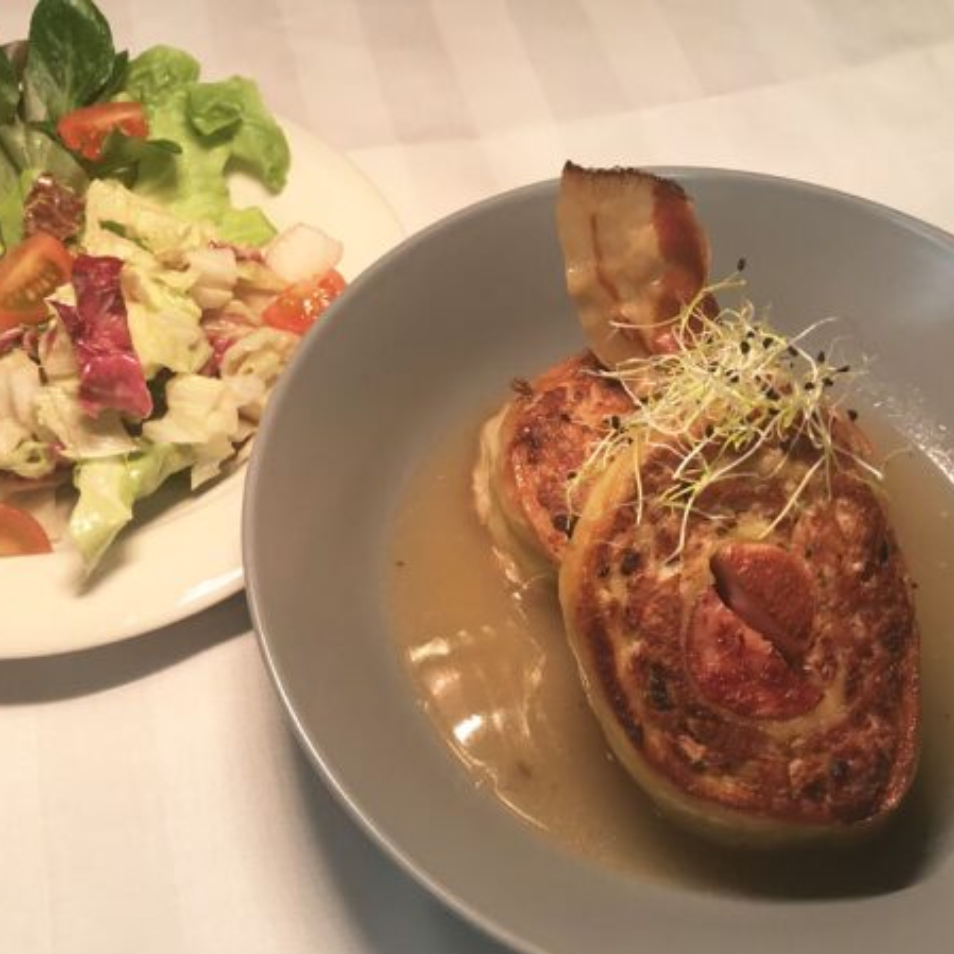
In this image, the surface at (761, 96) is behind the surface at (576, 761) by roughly 6.7 in.
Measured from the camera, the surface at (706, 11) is 21.9 in away.
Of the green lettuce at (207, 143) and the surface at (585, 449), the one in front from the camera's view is the surface at (585, 449).
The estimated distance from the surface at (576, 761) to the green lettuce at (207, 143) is 10.1 in.
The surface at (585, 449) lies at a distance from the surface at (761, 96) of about 8.8 in.
